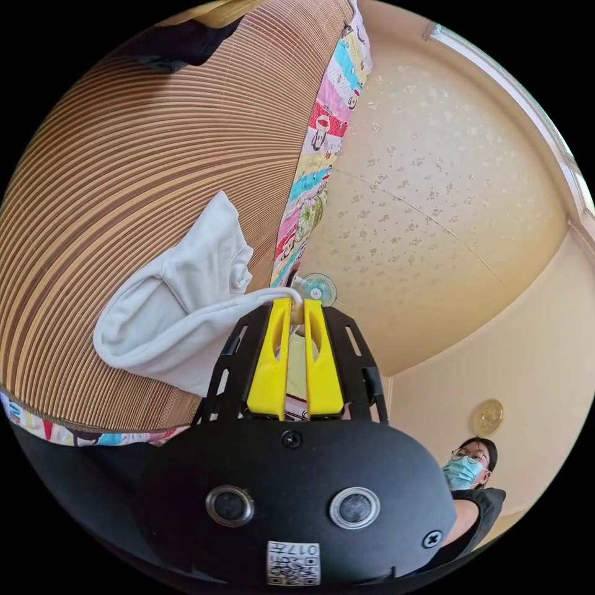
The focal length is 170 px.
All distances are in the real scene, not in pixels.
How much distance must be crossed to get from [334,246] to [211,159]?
1.283m

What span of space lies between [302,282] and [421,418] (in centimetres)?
234.3

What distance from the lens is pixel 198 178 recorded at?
17.7 cm

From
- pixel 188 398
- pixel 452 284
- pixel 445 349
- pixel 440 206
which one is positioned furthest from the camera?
pixel 445 349

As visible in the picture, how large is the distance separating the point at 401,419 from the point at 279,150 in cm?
312.6

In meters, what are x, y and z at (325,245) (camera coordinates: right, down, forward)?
(0.208, -0.478, 1.388)

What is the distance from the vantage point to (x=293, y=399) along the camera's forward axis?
2002 millimetres

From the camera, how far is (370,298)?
164.5 cm

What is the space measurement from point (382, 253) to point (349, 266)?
0.999 feet

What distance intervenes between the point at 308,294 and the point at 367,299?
644 millimetres

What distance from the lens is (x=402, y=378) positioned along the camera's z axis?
2452 mm

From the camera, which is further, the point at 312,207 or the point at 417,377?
the point at 417,377

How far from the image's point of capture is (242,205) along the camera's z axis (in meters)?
0.318

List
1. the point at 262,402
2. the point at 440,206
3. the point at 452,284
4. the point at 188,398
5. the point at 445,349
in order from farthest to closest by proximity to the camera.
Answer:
1. the point at 445,349
2. the point at 452,284
3. the point at 440,206
4. the point at 188,398
5. the point at 262,402

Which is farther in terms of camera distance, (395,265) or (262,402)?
(395,265)

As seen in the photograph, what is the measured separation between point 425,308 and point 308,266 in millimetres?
1246

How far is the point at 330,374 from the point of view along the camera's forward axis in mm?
74

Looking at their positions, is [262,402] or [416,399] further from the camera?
[416,399]

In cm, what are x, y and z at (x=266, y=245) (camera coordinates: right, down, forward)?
(-11.8, -20.0, 57.8)

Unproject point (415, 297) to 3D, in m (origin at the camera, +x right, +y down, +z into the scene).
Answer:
(1.089, -0.056, 1.446)

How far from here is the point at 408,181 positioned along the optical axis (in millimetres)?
814

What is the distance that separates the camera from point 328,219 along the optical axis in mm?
1207

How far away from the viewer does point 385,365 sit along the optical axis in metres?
2.558
